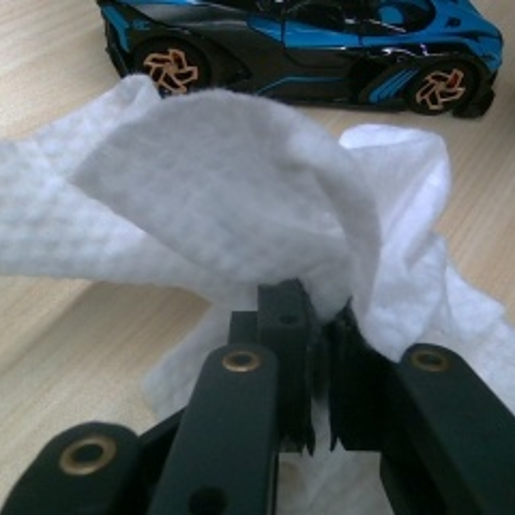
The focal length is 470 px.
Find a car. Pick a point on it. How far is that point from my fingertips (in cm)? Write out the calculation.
Where the fingertips would meet: pixel (304, 288), depth ≈ 11.4 cm
Car: pixel (303, 43), depth ≈ 14.1 cm
Ahead = object depth - fingertip depth = 14.1 - 11.4 = 2.7 cm
Right of the fingertips ≈ 0.2 cm
Down from the fingertips ≈ -7.2 cm
Distance = √(ahead² + right² + down²) = √(2.7² + 0.2² + (-7.2)²) = 7.7 cm
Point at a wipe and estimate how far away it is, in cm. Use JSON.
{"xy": [217, 204], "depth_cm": 8.6}
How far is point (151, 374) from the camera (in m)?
0.101
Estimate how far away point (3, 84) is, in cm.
14.6
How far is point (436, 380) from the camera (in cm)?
6.5
